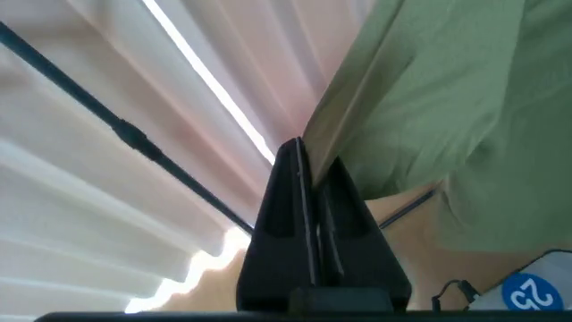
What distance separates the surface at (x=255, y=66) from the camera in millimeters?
approx. 688 millimeters
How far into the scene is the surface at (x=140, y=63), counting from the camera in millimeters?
approx. 605 millimeters
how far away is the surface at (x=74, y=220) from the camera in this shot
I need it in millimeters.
approx. 774 millimeters
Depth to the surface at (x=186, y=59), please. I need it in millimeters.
approx. 605 millimeters
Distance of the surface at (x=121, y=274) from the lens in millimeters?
approx. 986 millimeters
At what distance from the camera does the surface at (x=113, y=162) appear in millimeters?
approx. 707 millimeters
